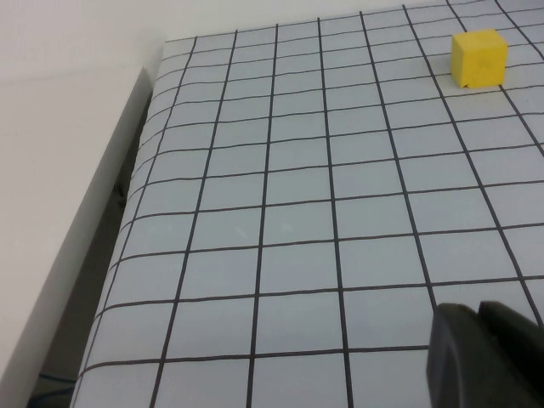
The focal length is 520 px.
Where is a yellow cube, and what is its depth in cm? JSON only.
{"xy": [478, 58], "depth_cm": 42.7}
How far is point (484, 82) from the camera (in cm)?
44.0
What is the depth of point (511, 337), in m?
0.096
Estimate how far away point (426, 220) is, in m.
0.329
